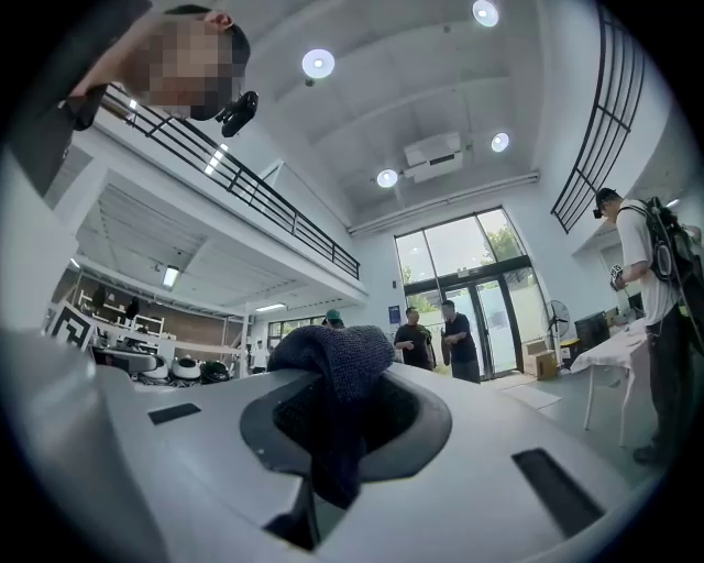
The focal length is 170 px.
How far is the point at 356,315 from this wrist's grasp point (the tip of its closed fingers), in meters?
4.563

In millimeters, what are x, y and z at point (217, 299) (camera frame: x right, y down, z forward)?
(-4210, 723, 4319)

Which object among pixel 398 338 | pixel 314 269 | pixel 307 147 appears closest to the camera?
pixel 398 338

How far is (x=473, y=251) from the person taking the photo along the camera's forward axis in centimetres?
383.5

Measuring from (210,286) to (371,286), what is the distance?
426.3cm

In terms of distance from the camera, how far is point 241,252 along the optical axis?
1881 mm

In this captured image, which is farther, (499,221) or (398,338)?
(499,221)

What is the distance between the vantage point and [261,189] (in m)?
2.476

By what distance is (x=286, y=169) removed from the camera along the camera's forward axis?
3142 mm

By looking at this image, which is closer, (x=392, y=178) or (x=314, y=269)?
(x=314, y=269)

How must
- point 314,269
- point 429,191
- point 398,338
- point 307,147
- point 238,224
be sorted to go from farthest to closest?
point 429,191, point 307,147, point 314,269, point 398,338, point 238,224

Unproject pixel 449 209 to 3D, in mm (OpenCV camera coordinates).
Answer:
(2792, -1926, 4149)

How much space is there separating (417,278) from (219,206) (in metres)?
4.421

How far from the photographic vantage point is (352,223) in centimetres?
524.7

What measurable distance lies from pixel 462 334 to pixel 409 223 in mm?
3705

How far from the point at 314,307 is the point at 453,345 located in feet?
13.952

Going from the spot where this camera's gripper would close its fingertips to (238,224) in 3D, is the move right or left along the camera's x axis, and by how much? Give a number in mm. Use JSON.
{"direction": "left", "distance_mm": 1336}

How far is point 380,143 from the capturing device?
354.8 centimetres

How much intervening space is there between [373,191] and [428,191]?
174.6 centimetres

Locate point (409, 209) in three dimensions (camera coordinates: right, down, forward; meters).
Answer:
(1.642, -1.907, 4.361)

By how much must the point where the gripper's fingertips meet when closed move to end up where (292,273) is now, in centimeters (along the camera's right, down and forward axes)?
(-93.8, -10.7, 242.2)

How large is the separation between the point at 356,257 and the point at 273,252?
3321mm

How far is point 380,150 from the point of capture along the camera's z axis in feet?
12.149

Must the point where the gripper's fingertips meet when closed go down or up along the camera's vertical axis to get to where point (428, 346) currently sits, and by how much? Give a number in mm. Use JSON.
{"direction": "down", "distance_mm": 1017}

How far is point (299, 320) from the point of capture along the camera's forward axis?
566.3 cm

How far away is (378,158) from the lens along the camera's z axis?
3921 mm
